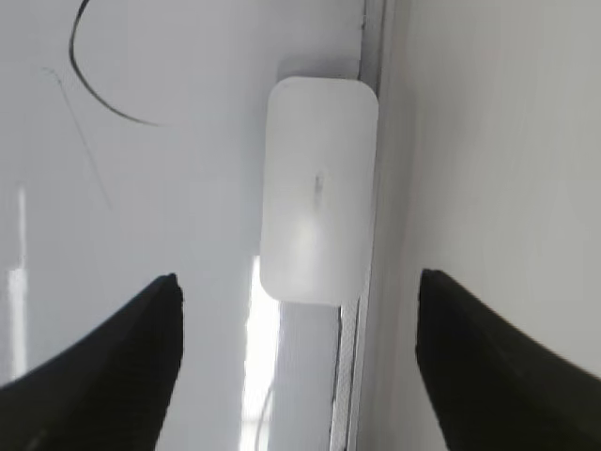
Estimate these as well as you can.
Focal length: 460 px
Input: Of the surface at [433, 358] and the surface at [576, 345], which one is farther from the camera?
Output: surface at [576, 345]
Input: What's the z-distance of the eraser at pixel [319, 189] from the camera in mm? Number only.
Output: 273
Input: From this vantage point, how far off is the surface at [6, 125] in mm? Number only.
Output: 288
Input: For this image, determine the depth of the surface at [150, 314]. [mm] Number only.
Output: 96
